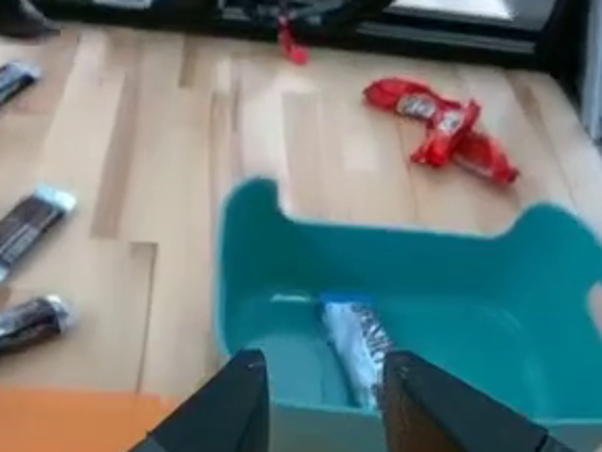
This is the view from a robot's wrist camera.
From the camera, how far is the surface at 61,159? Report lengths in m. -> 0.465 m
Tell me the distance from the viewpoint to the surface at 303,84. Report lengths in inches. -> 23.4 in
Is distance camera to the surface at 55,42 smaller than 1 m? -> Yes
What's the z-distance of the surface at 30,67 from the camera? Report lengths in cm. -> 53.2 cm
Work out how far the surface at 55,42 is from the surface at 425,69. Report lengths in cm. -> 33.7 cm
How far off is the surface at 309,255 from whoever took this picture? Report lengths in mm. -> 389 mm
